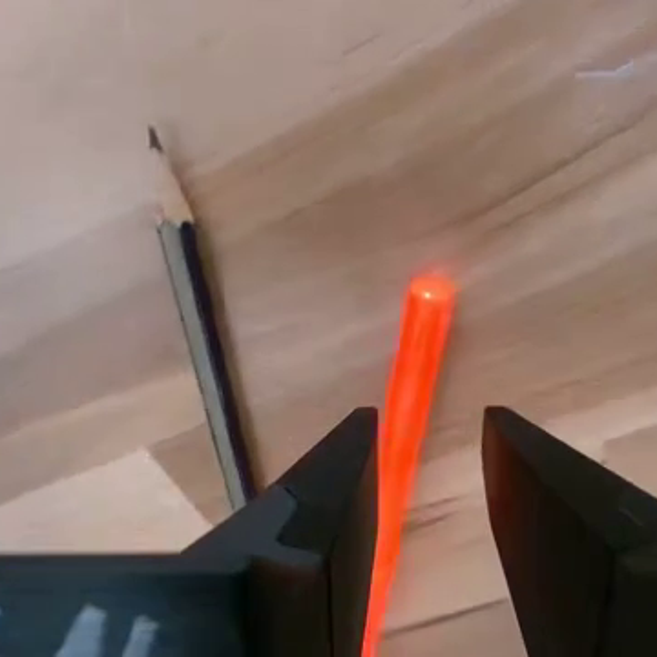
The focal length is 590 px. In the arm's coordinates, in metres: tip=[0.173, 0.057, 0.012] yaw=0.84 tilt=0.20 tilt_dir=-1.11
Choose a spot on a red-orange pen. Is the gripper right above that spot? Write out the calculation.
Red-orange pen: pixel (404, 455)
Spot straight below the gripper: (438, 366)
Gap right in the image: about -0.006 m
Gap up in the image: about -0.024 m
Image right, in the arm's axes = (cos(yaw), sin(yaw)) = (cos(0.84), sin(0.84)) = (0.667, 0.745)
Image up, in the arm's axes = (-sin(yaw), cos(yaw)) = (-0.745, 0.667)
Move = gap right * image right + gap up * image up = -0.006 * (0.667, 0.745) + (-0.024) * (-0.745, 0.667) = (0.014, -0.020) m
Goal = tip + move = (0.173, 0.057) + (0.014, -0.020) = (0.187, 0.037) m
Length of the move = sqrt(0.014^2 + (-0.020)^2) = 0.024 m
Lined up (within 0.02 m)? 0.024 >= 0.02, so no
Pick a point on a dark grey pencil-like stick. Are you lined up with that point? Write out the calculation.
Dark grey pencil-like stick: pixel (205, 347)
Spot straight below the gripper: (438, 366)
Gap right in the image: about -0.049 m
Gap up in the image: about 0.003 m
Image right, in the arm's axes = (cos(yaw), sin(yaw)) = (cos(0.84), sin(0.84)) = (0.667, 0.745)
Image up, in the arm's axes = (-sin(yaw), cos(yaw)) = (-0.745, 0.667)
Move = gap right * image right + gap up * image up = -0.049 * (0.667, 0.745) + 0.003 * (-0.745, 0.667) = (-0.035, -0.035) m
Goal = tip + move = (0.173, 0.057) + (-0.035, -0.035) = (0.138, 0.022) m
Length of the move = sqrt((-0.035)^2 + (-0.035)^2) = 0.049 m
Lined up (within 0.02 m)? 0.049 >= 0.02, so no
